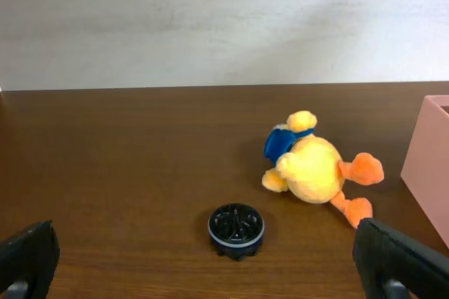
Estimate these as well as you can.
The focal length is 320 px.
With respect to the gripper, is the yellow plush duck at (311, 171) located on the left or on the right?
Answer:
right
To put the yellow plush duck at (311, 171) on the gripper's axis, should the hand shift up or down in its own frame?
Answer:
down
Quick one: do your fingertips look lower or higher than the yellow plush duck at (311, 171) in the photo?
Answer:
lower
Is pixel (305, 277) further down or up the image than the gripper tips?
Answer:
down
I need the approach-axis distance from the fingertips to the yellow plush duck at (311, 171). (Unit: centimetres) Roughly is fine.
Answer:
18 cm
